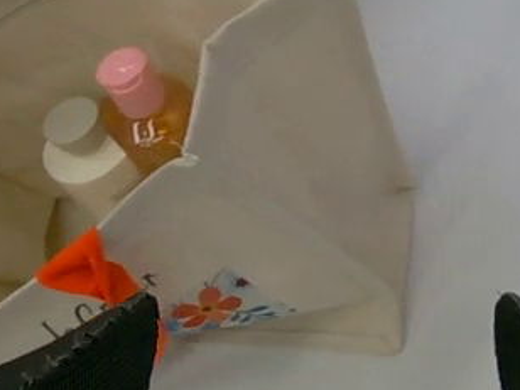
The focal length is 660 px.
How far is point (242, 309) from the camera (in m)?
0.414
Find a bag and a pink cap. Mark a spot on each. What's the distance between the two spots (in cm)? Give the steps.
Bag: at (269, 237), depth ~ 35.4 cm
Pink cap: at (127, 73), depth ~ 37.9 cm
Difference across the image ~ 12.5 cm
Depth difference = 37.9 - 35.4 = 2.5 cm
Total distance = sqrt(difference across the image**2 + depth difference**2) = sqrt(12.5**2 + 2.5**2) = 12.7 cm
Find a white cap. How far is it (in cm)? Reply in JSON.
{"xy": [75, 130], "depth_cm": 43.6}
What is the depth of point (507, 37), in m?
0.601
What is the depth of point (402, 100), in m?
0.587
